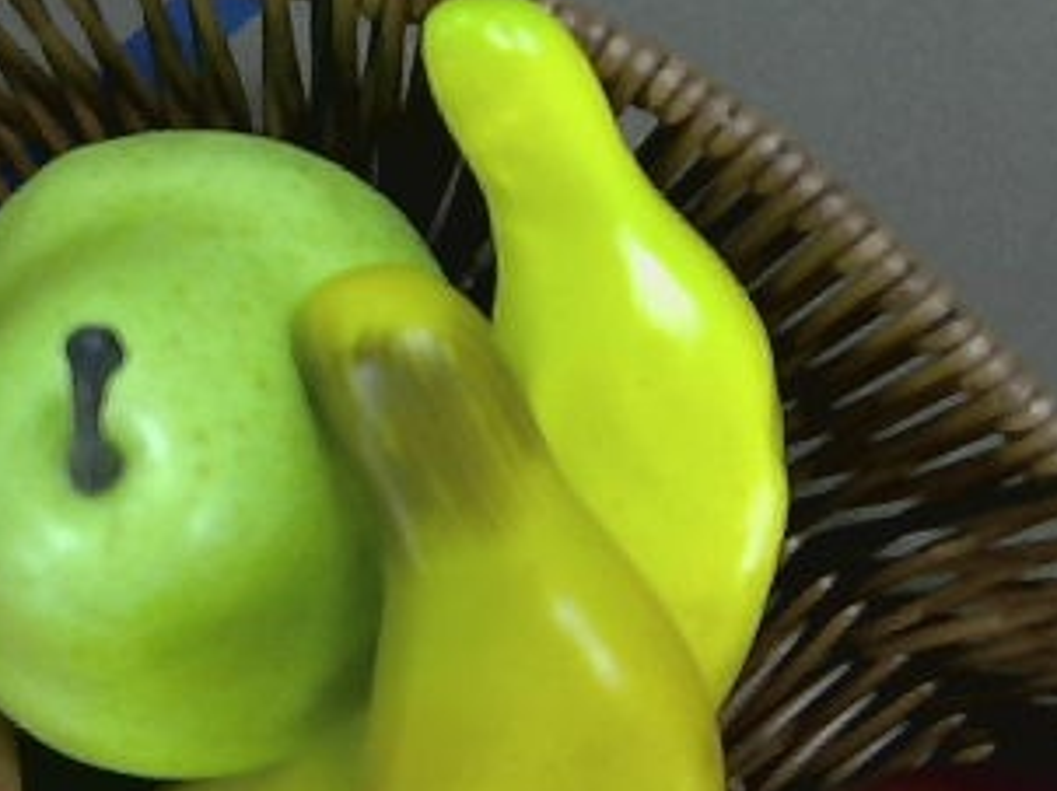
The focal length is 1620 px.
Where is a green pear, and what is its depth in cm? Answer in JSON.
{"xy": [113, 509], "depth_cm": 14.4}
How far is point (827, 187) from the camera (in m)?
0.180
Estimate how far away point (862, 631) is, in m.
0.218
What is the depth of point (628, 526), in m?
0.175
